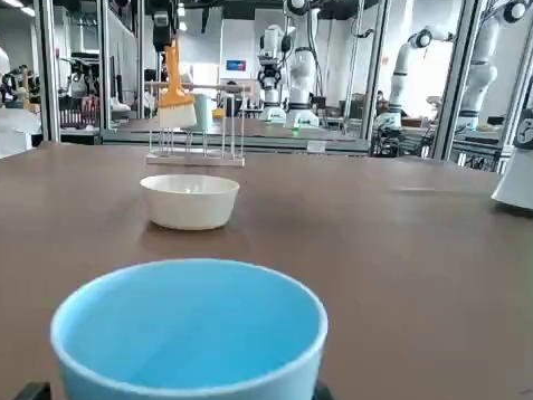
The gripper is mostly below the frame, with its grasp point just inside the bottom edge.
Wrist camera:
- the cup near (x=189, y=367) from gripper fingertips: 1 cm
